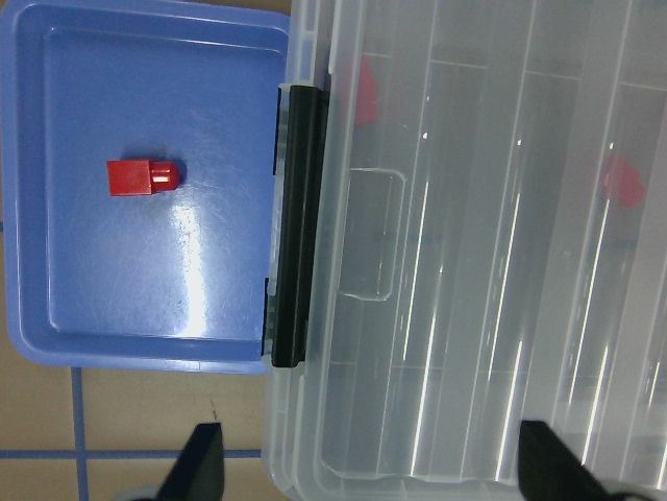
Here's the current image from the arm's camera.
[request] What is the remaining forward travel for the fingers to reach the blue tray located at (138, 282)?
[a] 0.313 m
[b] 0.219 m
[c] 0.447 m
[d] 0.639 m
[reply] a
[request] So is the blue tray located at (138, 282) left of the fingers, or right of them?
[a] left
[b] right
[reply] a
